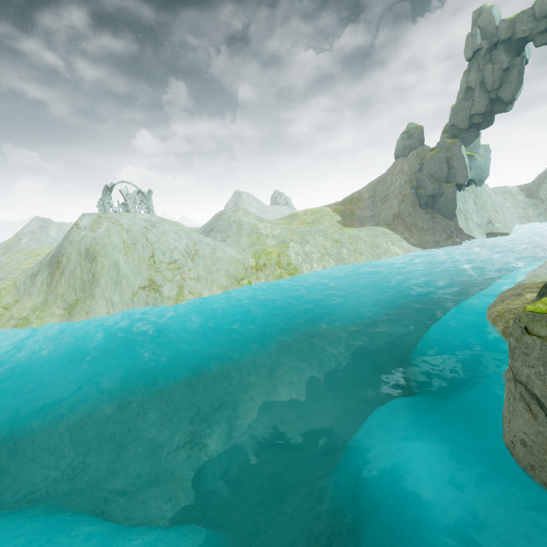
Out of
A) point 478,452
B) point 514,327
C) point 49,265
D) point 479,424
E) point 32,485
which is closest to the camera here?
point 514,327

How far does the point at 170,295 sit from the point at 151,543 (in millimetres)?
18453

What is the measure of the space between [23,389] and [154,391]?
8511 millimetres

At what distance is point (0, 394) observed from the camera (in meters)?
17.6

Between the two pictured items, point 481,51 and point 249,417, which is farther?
point 481,51

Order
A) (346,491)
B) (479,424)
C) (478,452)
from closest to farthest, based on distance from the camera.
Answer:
(478,452)
(479,424)
(346,491)

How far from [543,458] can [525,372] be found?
1963 mm

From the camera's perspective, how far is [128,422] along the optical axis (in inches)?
698

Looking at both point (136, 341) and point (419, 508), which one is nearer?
point (419, 508)

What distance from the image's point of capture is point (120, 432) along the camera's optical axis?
17.3m

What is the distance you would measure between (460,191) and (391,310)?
2715 cm

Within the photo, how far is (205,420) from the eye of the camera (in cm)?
1836

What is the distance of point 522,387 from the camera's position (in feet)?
22.7

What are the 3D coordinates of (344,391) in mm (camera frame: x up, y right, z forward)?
(-10016, 6038, 23141)

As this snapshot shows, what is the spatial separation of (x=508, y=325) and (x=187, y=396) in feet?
65.6

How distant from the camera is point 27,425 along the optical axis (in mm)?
16672

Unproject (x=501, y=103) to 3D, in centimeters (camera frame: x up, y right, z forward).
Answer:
(2328, 3126, 3753)

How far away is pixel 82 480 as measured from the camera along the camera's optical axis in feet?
49.9

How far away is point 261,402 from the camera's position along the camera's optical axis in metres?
19.3

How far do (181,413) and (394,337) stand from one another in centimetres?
1983

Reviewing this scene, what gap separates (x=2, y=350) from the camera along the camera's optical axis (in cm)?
2086

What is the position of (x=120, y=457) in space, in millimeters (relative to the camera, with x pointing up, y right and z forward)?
(-11143, -9282, 16547)

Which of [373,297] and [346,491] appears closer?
[346,491]
